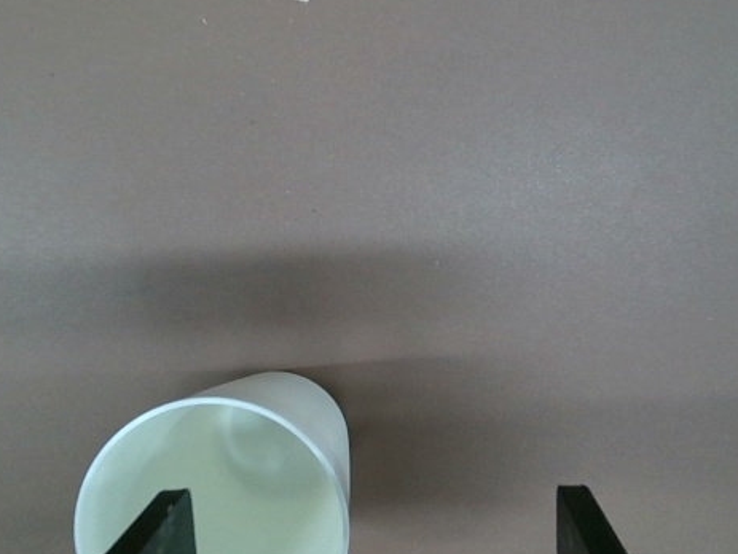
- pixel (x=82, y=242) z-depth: 0.255 m
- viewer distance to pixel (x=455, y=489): 0.247 m
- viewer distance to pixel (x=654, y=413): 0.237 m
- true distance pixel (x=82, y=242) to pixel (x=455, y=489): 0.180 m
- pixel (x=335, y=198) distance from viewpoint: 0.245 m
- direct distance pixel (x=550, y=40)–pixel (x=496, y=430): 0.155 m
